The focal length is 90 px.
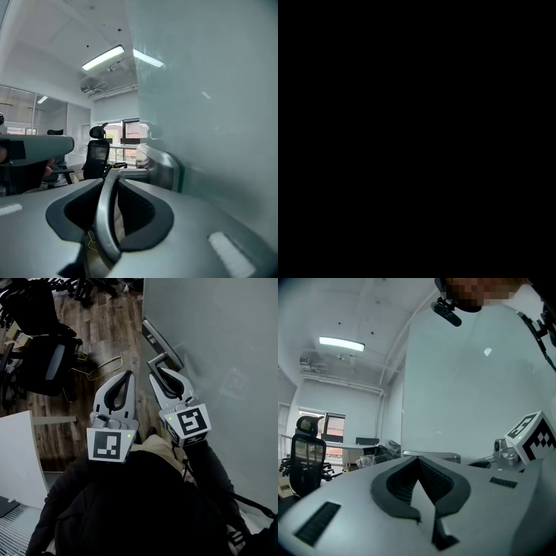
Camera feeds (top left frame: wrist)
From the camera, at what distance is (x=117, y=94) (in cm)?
370.5

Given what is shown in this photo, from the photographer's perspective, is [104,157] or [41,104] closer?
[104,157]

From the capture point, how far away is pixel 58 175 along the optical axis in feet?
3.397

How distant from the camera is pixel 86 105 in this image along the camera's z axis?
3662 mm

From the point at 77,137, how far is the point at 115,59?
3.300 metres

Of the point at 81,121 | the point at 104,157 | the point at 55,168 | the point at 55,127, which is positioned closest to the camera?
the point at 104,157

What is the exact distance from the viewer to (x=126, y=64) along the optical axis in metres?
2.799

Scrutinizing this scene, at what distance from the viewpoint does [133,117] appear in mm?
3616

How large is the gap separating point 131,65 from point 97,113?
8.498 feet

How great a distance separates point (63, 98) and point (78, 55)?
5.410 ft

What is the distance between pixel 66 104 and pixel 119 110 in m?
2.159

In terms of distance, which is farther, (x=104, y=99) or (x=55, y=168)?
(x=104, y=99)

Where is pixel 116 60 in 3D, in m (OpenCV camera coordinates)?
(-0.632, -2.697, 2.608)

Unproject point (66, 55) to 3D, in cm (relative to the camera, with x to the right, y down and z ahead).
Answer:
(-215.0, -277.9, 181.9)

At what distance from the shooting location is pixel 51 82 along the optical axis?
2005 millimetres

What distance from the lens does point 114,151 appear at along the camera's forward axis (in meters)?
3.707

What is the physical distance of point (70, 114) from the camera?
290.0 centimetres

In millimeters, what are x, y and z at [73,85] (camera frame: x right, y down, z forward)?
(-2569, -2207, 2893)

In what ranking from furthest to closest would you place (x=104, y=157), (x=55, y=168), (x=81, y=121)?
(x=81, y=121) → (x=55, y=168) → (x=104, y=157)

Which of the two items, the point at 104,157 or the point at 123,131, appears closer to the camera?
the point at 104,157

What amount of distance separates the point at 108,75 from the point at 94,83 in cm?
77.1

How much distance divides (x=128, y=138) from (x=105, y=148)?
279.0 centimetres

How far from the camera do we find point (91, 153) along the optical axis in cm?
101.1
